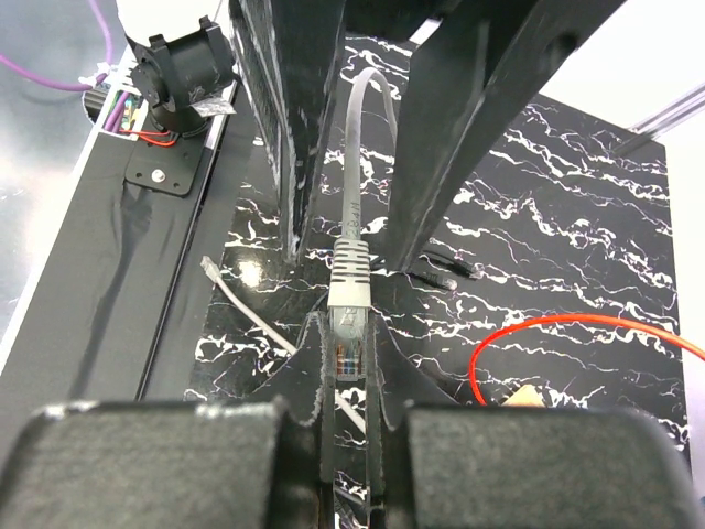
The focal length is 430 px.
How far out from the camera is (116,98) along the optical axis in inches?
19.67

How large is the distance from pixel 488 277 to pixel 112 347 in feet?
1.52

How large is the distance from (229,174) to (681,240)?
0.74m

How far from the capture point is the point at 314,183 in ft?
0.39

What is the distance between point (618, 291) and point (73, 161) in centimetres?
75.6

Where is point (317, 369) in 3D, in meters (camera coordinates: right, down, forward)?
(-0.009, 0.022, 0.096)

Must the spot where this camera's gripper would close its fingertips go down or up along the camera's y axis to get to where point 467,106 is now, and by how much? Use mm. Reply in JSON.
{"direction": "up", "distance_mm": 60}

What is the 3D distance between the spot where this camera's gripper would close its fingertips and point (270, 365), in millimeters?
351

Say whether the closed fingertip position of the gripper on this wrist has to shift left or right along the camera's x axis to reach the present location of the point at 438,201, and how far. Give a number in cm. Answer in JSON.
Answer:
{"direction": "right", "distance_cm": 2.6}

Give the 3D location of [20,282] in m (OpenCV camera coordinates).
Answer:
(-0.333, 0.013, 0.422)

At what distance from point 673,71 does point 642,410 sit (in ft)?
1.77

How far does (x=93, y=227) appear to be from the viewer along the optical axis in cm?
45.4

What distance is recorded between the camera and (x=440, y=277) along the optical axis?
56.9cm

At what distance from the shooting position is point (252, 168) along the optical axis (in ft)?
1.74

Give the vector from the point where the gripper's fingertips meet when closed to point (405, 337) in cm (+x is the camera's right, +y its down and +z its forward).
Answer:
(6.2, 6.5, 38.4)

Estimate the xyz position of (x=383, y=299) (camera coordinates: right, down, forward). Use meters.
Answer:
(0.034, 0.037, 0.537)

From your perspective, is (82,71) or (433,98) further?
(82,71)

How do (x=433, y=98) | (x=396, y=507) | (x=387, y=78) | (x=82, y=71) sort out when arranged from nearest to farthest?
(x=396, y=507)
(x=433, y=98)
(x=82, y=71)
(x=387, y=78)

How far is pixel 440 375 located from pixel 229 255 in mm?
292

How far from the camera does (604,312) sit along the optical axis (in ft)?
2.11

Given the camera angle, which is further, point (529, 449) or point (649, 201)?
point (649, 201)

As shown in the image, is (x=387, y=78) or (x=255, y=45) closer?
(x=255, y=45)

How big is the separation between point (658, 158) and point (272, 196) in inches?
27.74

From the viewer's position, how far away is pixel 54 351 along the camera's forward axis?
16.33 inches

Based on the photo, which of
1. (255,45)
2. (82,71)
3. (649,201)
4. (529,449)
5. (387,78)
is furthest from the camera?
(649,201)

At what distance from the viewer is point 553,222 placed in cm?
65.7

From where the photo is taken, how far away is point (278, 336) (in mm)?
484
